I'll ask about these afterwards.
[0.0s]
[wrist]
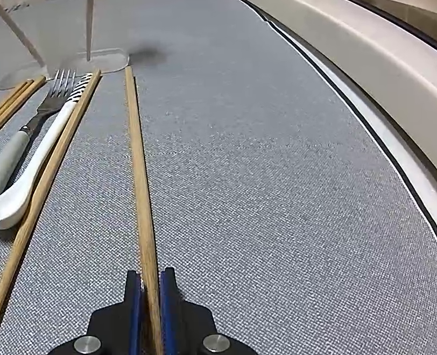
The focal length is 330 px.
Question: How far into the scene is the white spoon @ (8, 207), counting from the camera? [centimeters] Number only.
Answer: 13.7

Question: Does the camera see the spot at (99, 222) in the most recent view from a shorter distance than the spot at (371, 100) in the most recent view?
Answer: yes

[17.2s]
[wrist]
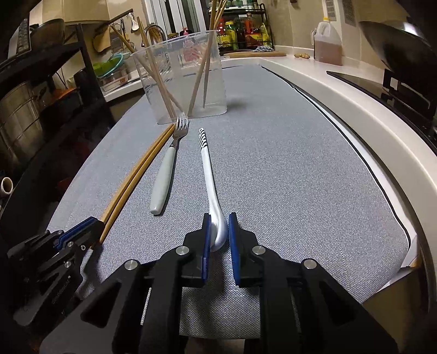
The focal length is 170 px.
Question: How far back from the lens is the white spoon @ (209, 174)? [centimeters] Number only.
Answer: 17.2

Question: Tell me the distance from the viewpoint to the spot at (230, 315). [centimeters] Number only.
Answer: 8.2

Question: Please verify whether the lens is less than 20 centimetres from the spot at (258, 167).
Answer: yes

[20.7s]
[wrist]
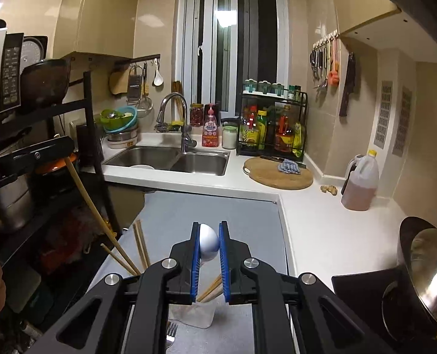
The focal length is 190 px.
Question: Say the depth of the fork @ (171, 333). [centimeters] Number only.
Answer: 27.0

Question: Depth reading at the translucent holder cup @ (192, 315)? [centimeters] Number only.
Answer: 27.6

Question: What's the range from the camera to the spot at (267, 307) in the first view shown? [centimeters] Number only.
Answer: 12.2

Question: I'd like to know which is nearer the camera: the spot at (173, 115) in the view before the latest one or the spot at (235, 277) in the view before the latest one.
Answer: spot at (235, 277) in the view before the latest one

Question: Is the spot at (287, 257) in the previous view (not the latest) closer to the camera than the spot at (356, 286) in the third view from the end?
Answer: yes

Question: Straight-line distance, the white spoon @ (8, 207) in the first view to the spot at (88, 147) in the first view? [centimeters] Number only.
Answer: 6.9

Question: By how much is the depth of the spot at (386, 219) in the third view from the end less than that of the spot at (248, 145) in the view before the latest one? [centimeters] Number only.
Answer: 4.6

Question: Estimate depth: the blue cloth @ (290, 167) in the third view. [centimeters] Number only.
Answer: 84.5

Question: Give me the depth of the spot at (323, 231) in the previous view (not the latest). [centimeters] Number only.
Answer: 11.0

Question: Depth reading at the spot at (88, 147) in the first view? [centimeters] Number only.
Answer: 19.4

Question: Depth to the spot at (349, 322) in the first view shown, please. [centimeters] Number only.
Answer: 11.6

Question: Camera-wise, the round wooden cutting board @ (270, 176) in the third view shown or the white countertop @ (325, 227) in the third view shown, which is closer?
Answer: white countertop

